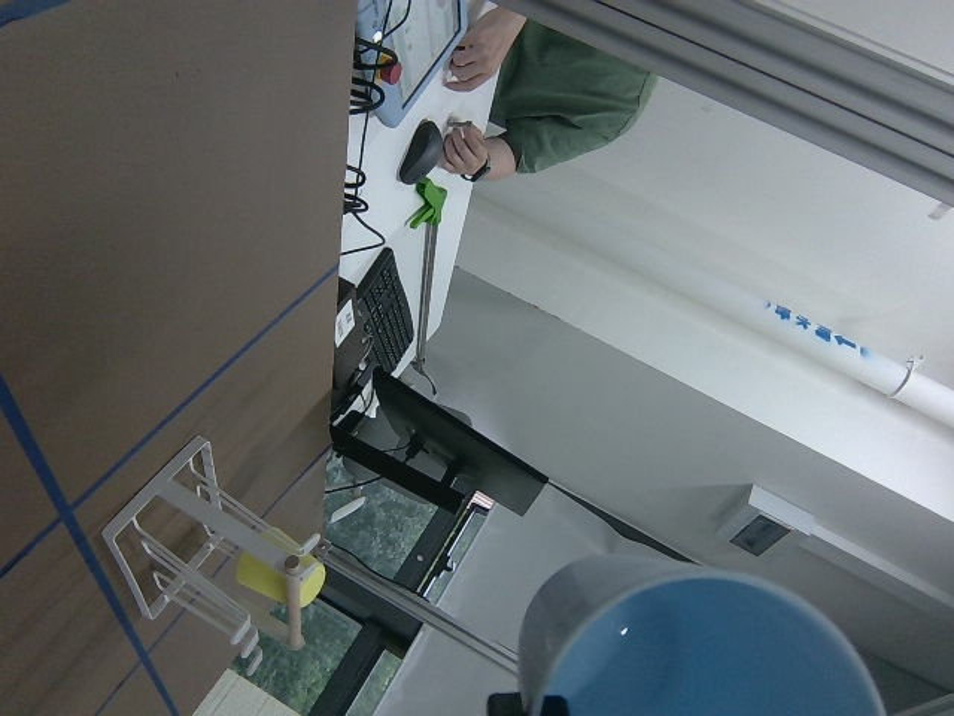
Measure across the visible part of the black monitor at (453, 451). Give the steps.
True size ≈ 31.1 cm
Edges: (380, 403), (531, 503)
Apparent size = √((531 − 380)² + (503 − 403)²) = 181 px
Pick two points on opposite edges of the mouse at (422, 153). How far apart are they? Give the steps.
True size ≈ 10.2 cm
Edges: (407, 184), (436, 126)
Apparent size = √((436 − 407)² + (184 − 126)²) = 65 px
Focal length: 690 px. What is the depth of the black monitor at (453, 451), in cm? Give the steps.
Distance from the camera = focal length × true size / apparent size = 690 × 31.1 / 181 = 118.6 cm
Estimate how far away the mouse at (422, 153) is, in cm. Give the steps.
Distance from the camera = focal length × true size / apparent size = 690 × 10.2 / 65 = 108.3 cm
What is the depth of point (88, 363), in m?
0.516
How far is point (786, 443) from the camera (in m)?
2.329
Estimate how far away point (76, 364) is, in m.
0.505
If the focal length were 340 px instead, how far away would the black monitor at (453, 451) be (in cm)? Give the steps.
Distance from the camera = focal length × true size / apparent size = 340 × 31.1 / 181 = 58.4 cm
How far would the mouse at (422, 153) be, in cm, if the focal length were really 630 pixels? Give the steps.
Distance from the camera = focal length × true size / apparent size = 630 × 10.2 / 65 = 98.9 cm
